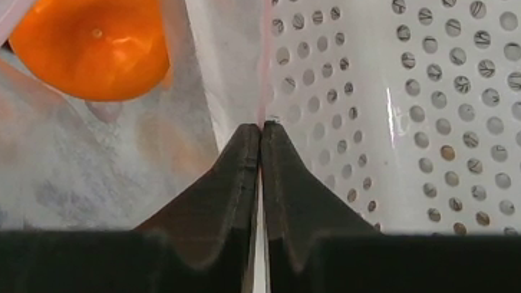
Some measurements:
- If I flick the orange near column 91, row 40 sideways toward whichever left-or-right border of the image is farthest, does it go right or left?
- right
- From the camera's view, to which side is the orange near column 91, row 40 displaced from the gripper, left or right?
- left
